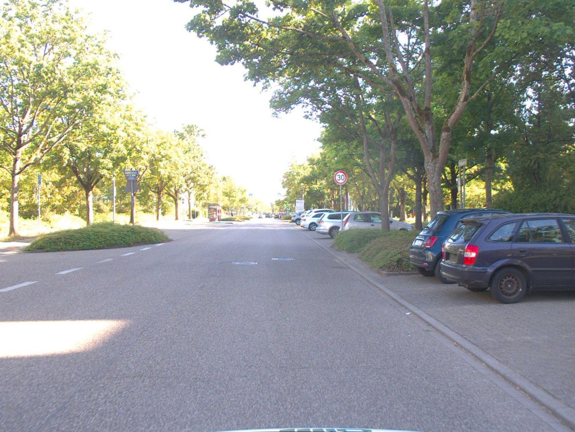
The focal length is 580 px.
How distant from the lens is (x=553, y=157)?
28.4m

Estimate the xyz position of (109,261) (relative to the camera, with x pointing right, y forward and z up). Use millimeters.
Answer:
(-5499, 17989, -1340)

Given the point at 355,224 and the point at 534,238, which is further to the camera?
the point at 355,224

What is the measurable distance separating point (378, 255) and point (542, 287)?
649 centimetres

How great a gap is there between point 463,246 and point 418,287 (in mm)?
2248

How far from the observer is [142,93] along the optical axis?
27186 mm

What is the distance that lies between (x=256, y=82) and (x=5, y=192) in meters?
22.1

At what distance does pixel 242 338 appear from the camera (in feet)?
22.9

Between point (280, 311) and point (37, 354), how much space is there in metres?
3.83

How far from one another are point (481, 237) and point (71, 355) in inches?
258

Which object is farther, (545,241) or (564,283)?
(545,241)

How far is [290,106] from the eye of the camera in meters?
23.1

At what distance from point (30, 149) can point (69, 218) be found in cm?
1020

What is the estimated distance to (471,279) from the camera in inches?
381

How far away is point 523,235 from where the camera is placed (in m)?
9.61

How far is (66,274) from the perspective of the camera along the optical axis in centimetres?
1442

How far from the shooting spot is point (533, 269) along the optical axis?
9.44 m

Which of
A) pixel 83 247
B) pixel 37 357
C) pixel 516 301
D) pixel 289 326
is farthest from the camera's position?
pixel 83 247

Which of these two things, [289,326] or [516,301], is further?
[516,301]

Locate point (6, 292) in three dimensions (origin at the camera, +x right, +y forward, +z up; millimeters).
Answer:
(-5354, 11137, -1390)

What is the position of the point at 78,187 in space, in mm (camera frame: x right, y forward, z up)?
(-17323, 48216, 2294)

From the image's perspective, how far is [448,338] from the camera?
7.17 meters

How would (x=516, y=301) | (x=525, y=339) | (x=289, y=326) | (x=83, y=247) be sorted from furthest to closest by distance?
1. (x=83, y=247)
2. (x=516, y=301)
3. (x=289, y=326)
4. (x=525, y=339)
